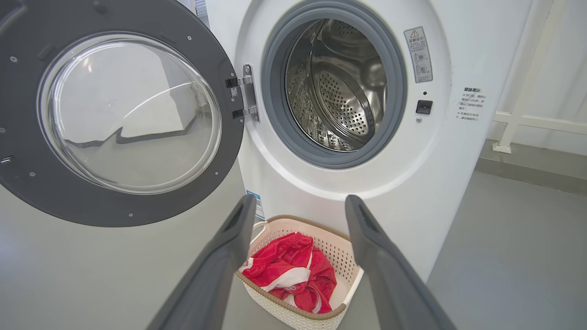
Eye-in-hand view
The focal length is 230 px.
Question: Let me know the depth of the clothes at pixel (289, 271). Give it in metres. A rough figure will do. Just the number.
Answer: 0.48

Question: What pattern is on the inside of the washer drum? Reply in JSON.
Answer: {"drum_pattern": "small round holes"}

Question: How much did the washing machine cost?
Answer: Can't tell from the photo.

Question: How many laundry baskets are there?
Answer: There is one laundry basket.

